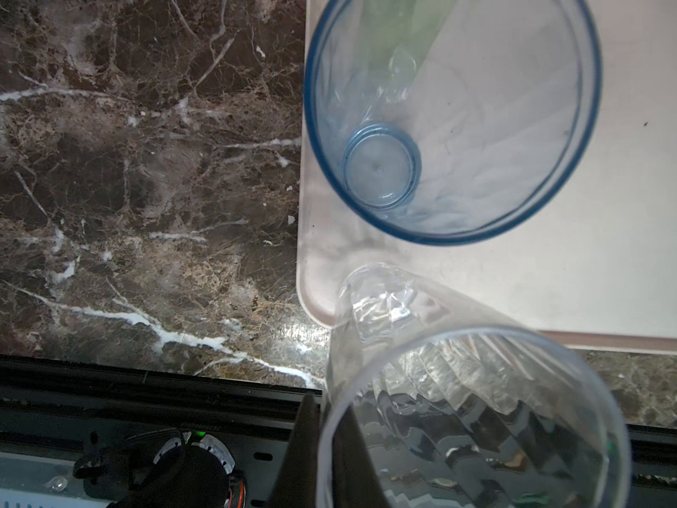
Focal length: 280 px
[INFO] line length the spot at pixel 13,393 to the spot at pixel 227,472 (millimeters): 204
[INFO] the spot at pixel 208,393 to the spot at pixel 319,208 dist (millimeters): 175
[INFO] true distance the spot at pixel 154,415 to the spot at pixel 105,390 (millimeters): 49
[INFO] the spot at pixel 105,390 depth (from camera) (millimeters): 244
